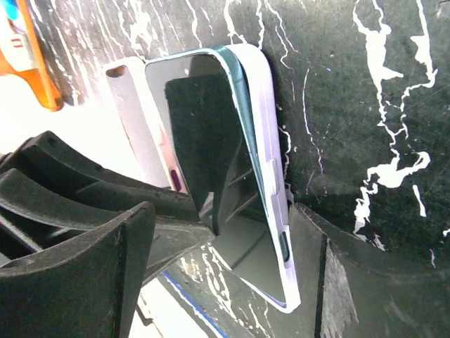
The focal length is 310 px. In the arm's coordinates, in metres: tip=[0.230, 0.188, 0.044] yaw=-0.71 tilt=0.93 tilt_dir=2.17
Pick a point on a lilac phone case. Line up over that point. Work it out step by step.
Lilac phone case: pixel (264, 141)
Going straight down, the gripper lands at: (243, 195)
Error right in the picture: about 0.010 m
Error up in the picture: about 0.036 m
Picture right, in the arm's axes = (cos(yaw), sin(yaw)) = (cos(-0.71), sin(-0.71)) = (0.758, -0.652)
Picture up, in the arm's axes = (-sin(yaw), cos(yaw)) = (0.652, 0.758)
Move = error right * picture right + error up * picture up = 0.010 * (0.758, -0.652) + 0.036 * (0.652, 0.758) = (0.031, 0.021) m
Target = tip + move = (0.230, 0.188) + (0.031, 0.021) = (0.261, 0.209) m
Length of the move = sqrt(0.031^2 + 0.021^2) = 0.037 m
Lined up already (within 0.02 m)? 0.037 >= 0.02, so no
